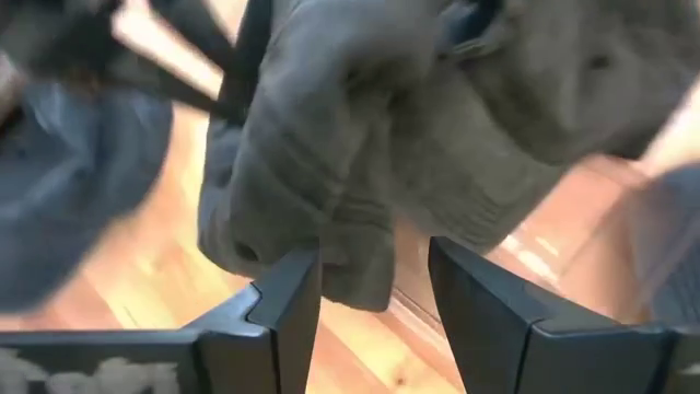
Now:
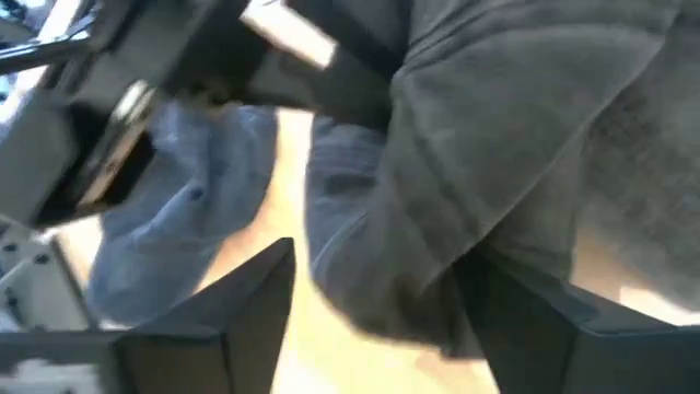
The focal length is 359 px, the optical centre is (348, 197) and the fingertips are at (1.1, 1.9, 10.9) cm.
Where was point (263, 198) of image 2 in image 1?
[152, 181]
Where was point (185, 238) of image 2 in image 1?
[65, 217]
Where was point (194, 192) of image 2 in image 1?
[79, 172]
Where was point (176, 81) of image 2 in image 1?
[48, 62]
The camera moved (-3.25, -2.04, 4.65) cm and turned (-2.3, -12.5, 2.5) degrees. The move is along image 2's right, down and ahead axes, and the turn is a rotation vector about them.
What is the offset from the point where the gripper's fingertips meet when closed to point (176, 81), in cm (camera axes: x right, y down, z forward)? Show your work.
Match in image 1: (48, 62)
Lens distortion: small, but the parallax is too slight for a reliable depth
Depth ~ 9.0 cm
Right of the camera = (x - centre x) * depth / focal length = (176 - 348) * 9.0 / 359 = -4.3 cm
Down from the camera = (y - centre y) * depth / focal length = (81 - 197) * 9.0 / 359 = -2.9 cm
From the fingertips = (right, down, depth) - fingertips = (-4.3, -2.9, 9.0) - (1.1, 1.9, 10.9) = (-5.4, -4.8, -1.9) cm
If I closed now, would that point be between the fingertips? no
